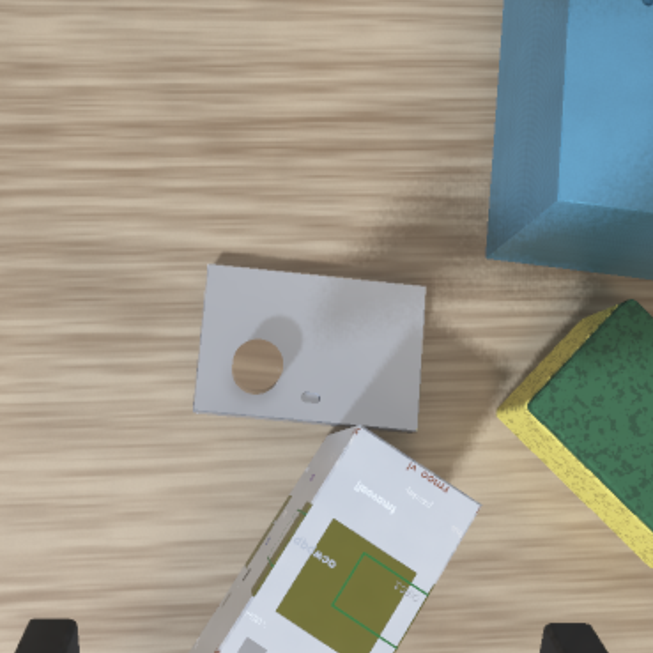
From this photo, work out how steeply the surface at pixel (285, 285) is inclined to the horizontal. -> 0 degrees
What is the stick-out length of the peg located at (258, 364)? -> 1.7cm
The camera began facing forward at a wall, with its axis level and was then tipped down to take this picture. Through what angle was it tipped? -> 76 degrees
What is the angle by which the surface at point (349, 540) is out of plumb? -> 90 degrees
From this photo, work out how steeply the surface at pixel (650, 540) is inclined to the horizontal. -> 89 degrees
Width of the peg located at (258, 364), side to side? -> 1.9cm
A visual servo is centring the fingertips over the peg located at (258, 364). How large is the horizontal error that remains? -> 7.5cm
